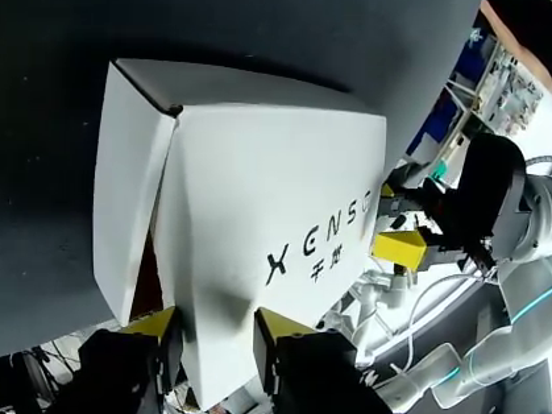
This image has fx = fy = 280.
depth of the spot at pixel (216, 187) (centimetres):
8.5
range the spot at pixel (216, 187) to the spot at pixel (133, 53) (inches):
2.4
